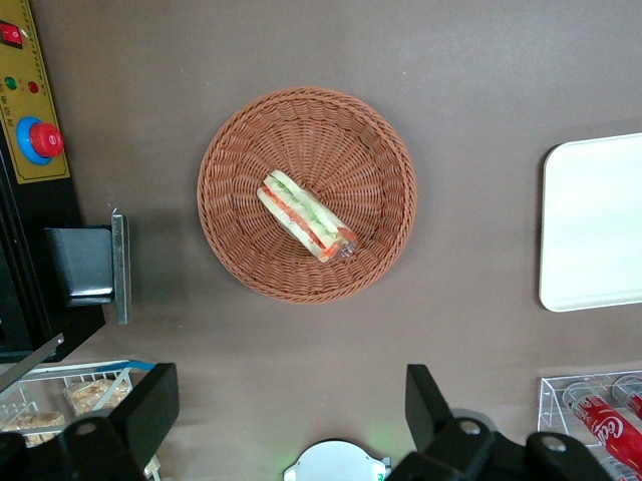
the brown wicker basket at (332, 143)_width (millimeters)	290
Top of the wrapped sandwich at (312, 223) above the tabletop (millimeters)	129
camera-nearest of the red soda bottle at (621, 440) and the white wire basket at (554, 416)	red soda bottle
